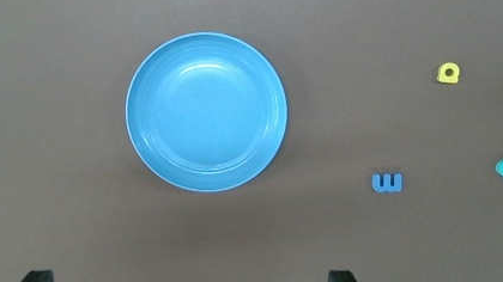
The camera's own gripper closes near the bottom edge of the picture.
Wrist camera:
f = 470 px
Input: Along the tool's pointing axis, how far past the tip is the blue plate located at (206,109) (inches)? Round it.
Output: Close to 17 inches.
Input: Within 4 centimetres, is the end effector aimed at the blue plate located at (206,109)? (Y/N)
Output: Y
